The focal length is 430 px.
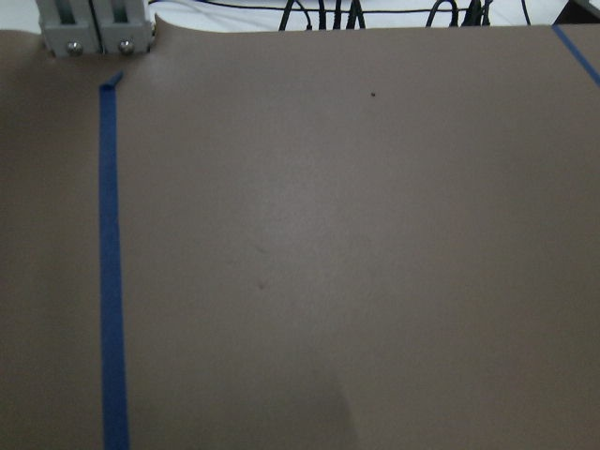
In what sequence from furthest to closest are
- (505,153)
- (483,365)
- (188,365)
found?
(505,153)
(483,365)
(188,365)

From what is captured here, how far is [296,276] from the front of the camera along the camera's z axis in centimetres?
23.5

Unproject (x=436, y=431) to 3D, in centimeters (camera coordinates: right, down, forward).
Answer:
(6.3, 9.7, 20.2)

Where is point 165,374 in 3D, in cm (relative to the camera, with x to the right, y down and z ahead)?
(-6.2, 6.9, 19.8)

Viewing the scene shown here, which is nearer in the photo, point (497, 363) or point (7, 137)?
point (497, 363)

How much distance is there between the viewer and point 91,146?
0.862 feet

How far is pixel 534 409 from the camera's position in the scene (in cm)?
21.4

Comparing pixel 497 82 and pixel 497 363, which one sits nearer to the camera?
pixel 497 363

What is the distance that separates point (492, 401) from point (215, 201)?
18.1cm

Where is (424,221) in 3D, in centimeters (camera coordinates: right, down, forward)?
(7.6, -0.1, 26.9)

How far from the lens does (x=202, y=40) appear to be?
1.089ft

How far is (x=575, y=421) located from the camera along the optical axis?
0.213 meters

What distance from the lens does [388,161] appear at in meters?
0.292

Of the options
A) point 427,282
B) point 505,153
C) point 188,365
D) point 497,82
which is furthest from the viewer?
point 497,82

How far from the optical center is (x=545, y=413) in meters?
0.213

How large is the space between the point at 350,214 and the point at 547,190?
146 millimetres

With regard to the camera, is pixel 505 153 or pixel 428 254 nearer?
pixel 428 254

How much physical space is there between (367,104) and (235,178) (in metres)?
0.121

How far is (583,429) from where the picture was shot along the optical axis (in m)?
0.212

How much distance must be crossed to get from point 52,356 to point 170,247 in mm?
74

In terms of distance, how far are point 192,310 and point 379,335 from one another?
0.096 meters

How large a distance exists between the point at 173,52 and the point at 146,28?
0.087 ft

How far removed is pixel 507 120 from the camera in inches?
13.16
